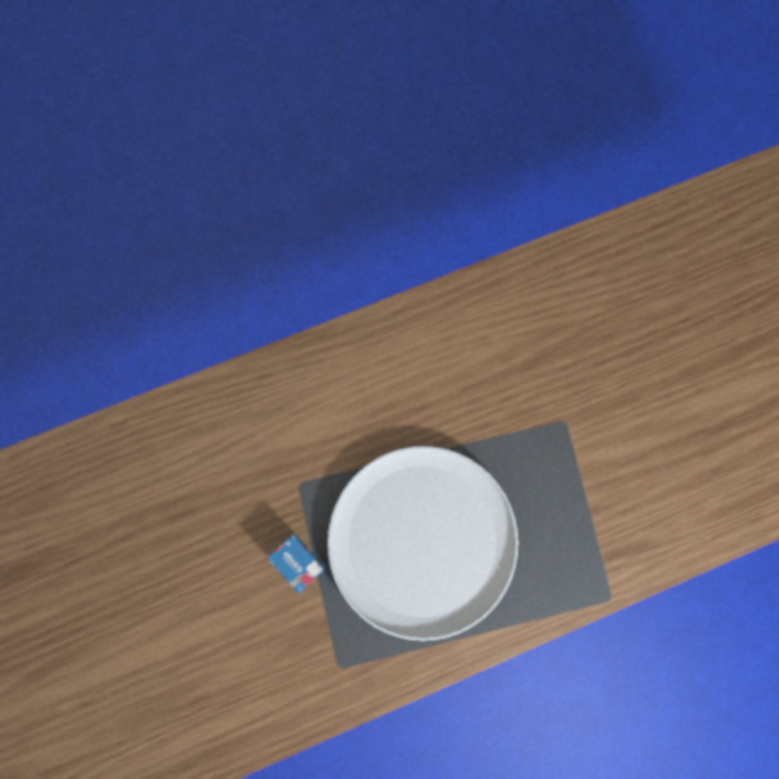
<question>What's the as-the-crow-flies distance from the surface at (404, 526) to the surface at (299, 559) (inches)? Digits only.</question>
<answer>6.2</answer>
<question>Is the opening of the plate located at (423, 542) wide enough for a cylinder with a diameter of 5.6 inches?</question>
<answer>yes</answer>
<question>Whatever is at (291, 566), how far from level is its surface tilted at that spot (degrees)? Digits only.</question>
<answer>0</answer>
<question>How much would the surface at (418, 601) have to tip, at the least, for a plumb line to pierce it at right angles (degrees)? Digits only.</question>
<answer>0</answer>
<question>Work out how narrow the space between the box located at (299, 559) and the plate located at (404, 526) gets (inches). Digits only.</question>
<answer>0.4</answer>
